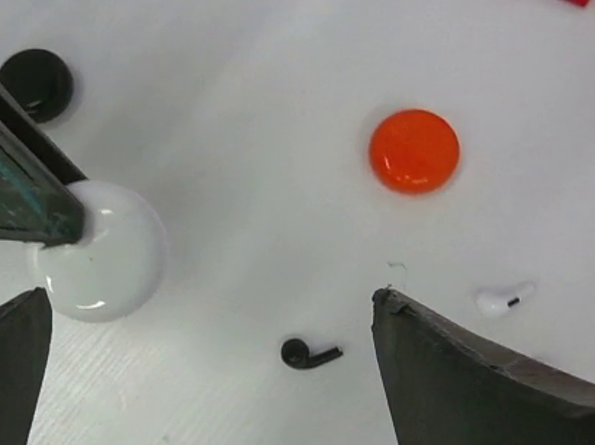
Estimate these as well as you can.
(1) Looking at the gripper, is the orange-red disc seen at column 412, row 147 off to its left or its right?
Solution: Right.
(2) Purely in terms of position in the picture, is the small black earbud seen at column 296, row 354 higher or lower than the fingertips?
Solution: Lower.
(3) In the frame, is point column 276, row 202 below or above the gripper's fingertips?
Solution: Above.
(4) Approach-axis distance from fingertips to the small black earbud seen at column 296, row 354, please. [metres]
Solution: 0.060 m.
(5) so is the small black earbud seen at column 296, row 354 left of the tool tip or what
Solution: No.
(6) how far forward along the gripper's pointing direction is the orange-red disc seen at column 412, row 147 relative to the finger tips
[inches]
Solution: 6.0 in.
